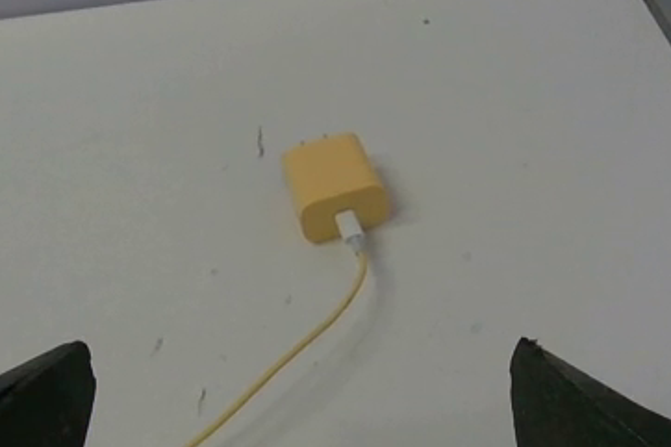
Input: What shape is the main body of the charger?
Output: It is a squarish block with rounded corners and edges.
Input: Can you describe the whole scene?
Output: A yellow charger with a matching cable lies on a pale, flat surface marked with a few dark scuffs and specks. The cable's white connector is plugged into the charger, and the cable curves away toward the bottom of the view. Two dark gripper fingers show at the lower left and lower right.
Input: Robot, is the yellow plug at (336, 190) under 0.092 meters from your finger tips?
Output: no
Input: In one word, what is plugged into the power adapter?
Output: Cable
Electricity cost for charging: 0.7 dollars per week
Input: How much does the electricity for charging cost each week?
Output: It costs 0.7 dollars per week.
